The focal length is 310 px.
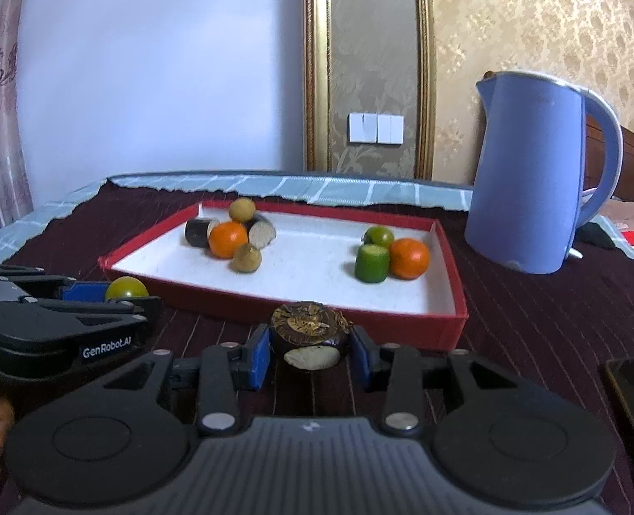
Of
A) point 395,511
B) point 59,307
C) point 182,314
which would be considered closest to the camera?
point 395,511

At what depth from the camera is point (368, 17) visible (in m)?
0.744

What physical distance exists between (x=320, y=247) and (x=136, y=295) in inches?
8.51

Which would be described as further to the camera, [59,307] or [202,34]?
[202,34]

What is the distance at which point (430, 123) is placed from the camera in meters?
0.893

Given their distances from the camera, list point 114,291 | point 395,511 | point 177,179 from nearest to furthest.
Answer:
point 395,511
point 114,291
point 177,179

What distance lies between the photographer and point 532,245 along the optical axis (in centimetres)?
29.9

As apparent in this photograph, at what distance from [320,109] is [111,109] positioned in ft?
2.549

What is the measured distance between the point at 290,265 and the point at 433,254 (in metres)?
0.158

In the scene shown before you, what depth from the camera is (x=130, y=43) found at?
776 millimetres

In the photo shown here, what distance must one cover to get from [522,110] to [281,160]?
2.780ft

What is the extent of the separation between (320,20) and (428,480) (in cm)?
100.0

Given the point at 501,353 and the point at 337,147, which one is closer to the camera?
the point at 501,353

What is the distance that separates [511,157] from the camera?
291 millimetres

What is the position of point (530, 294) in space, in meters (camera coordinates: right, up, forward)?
(0.221, -0.039, 0.268)

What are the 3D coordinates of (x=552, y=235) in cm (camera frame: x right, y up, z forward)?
(27.6, 2.5, 28.9)

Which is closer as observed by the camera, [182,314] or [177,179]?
[182,314]

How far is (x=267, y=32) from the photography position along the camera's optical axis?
0.814 meters

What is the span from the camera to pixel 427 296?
0.892ft

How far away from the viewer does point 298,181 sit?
63.6 centimetres

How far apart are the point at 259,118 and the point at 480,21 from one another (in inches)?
35.43

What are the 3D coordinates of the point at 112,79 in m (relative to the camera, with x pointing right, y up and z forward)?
(-0.746, 0.654, 0.826)

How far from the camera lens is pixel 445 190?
22.55 inches
